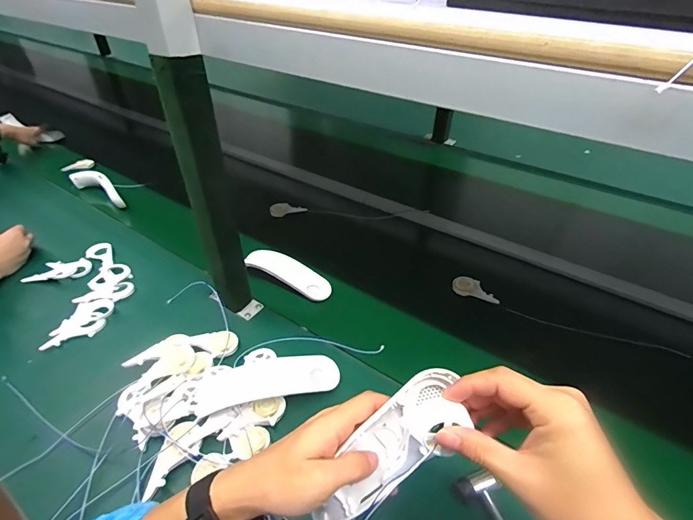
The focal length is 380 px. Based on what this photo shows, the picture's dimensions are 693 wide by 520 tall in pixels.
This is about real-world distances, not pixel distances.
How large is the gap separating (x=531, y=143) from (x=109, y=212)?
1.367 m

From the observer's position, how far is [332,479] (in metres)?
0.270

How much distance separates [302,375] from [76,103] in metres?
1.979

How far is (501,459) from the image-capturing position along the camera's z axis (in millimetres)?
239

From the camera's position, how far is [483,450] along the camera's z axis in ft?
0.805

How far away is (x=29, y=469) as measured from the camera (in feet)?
1.509

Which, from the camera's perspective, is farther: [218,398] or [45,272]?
[45,272]

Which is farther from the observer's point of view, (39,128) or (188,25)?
(39,128)

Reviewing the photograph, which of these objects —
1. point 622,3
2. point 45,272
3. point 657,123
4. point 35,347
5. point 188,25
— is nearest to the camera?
point 657,123

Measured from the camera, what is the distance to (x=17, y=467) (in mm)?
463

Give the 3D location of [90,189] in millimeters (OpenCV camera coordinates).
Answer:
(-697, -193, 1030)

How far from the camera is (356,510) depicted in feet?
1.005

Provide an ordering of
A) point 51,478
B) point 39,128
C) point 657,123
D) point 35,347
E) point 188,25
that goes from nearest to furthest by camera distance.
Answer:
point 657,123, point 188,25, point 51,478, point 35,347, point 39,128

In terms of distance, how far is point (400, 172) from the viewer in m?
1.399

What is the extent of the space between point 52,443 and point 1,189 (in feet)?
2.859

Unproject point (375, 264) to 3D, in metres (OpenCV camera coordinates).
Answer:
(0.075, 0.011, 0.975)

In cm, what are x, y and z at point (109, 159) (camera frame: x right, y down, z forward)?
(-112.7, -47.7, 179.4)

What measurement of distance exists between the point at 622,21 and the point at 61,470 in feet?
2.356

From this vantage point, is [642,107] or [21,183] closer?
[642,107]

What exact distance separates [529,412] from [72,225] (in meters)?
1.150

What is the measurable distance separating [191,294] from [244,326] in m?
0.127

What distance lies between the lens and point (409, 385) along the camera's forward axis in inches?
11.69

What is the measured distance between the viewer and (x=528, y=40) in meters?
0.250
